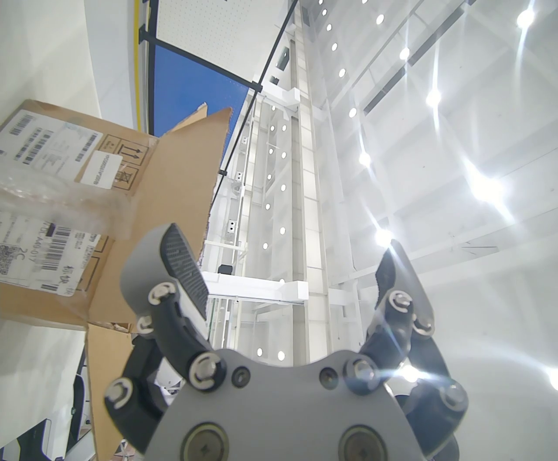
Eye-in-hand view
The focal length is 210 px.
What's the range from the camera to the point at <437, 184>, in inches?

133 inches

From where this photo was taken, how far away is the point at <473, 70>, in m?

2.98 metres

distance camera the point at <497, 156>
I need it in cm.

276 centimetres

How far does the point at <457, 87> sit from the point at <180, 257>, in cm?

489 centimetres

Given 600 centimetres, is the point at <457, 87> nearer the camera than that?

Yes

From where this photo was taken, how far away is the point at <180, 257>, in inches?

4 inches

